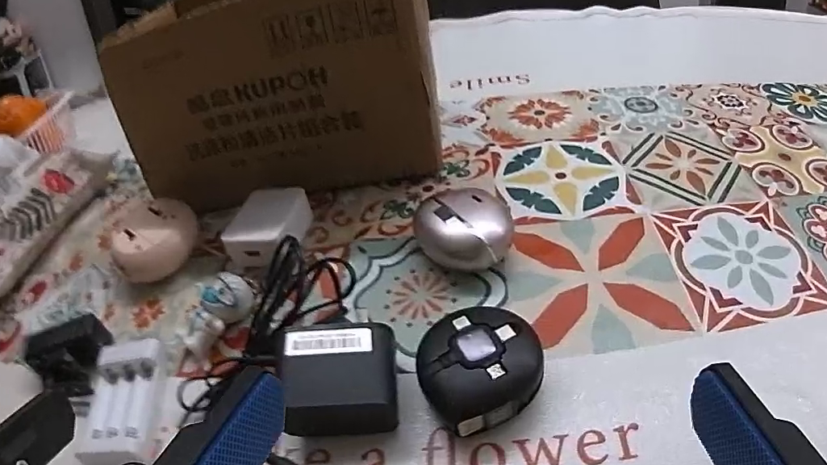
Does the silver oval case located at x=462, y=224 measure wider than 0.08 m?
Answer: no
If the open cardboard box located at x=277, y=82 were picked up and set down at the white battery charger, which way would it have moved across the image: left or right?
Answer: left
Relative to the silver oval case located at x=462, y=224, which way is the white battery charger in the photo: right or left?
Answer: left
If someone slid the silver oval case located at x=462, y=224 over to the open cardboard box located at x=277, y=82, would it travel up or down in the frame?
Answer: up
